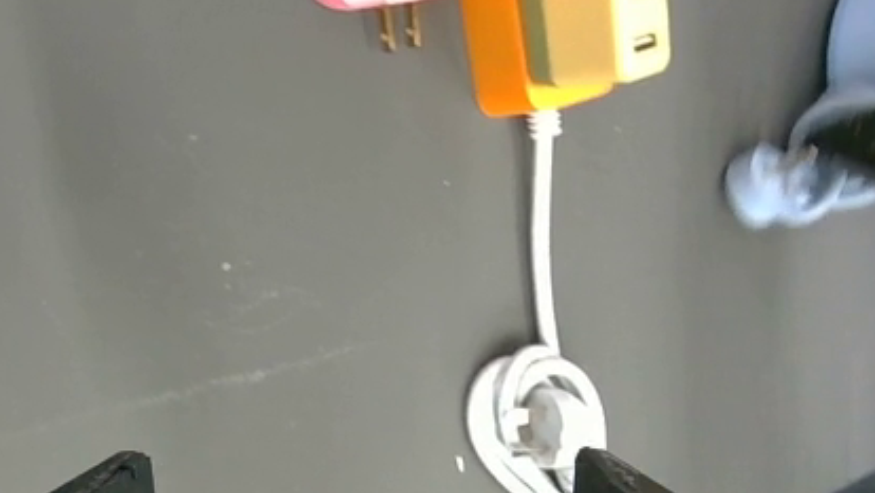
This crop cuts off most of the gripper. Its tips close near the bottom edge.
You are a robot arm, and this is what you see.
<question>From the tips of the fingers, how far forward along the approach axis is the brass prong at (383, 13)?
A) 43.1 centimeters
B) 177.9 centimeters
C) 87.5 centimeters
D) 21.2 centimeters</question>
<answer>D</answer>
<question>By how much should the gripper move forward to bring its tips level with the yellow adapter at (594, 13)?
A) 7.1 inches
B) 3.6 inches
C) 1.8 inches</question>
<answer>A</answer>
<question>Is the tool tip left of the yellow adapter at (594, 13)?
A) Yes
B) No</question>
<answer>A</answer>
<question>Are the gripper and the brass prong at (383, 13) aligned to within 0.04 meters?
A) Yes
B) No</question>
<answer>A</answer>
